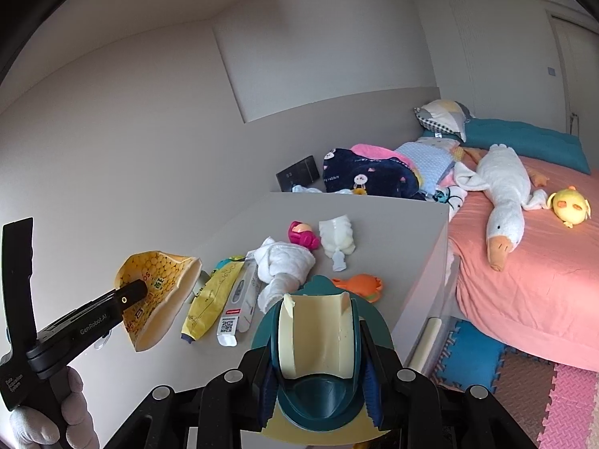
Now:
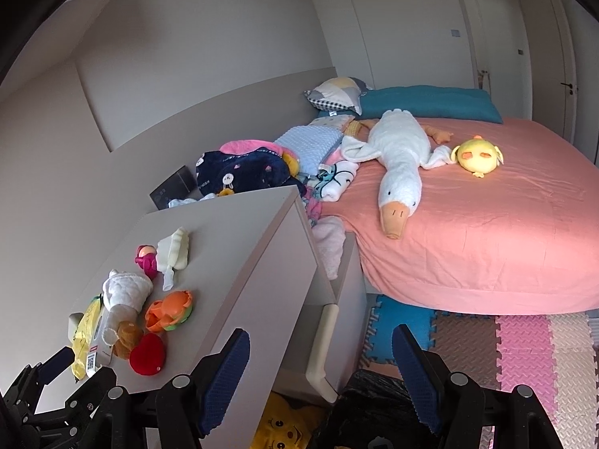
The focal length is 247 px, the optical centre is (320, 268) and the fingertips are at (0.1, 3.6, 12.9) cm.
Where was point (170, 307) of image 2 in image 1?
[359, 287]
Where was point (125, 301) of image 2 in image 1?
[294, 271]
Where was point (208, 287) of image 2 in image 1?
[386, 277]
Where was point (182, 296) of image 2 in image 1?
[373, 280]
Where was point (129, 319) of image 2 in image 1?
[294, 289]
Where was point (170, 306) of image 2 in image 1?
[359, 286]
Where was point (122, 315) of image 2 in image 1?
[291, 284]
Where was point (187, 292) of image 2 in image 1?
[376, 277]
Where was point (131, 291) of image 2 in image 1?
[301, 263]
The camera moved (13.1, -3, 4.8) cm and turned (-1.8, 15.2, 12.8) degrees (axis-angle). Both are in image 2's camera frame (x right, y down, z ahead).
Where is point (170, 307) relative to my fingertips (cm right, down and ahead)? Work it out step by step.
Same point in image 1: (359, 287)
Lens distortion: too large to triangulate
Depth ≈ 21.7 cm
Right of the camera ≈ -15.4 cm
Down from the camera ≈ 4.0 cm
Offset = (right, down, depth) - fingertips = (-15.4, 4.0, 21.7) - (0.1, 3.6, 12.9) = (-15.5, 0.4, 8.8) cm
If I closed now, would that point be between the fingertips? no
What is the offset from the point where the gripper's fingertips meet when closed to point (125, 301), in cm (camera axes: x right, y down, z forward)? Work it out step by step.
Same point in image 1: (294, 271)
Lens distortion: too large to triangulate
Depth ≈ 23.0 cm
Right of the camera ≈ -23.7 cm
Down from the camera ≈ 4.0 cm
Offset = (right, down, depth) - fingertips = (-23.7, 4.0, 23.0) - (0.1, 3.6, 12.9) = (-23.8, 0.4, 10.1) cm
If I closed now, would that point be between the fingertips? no
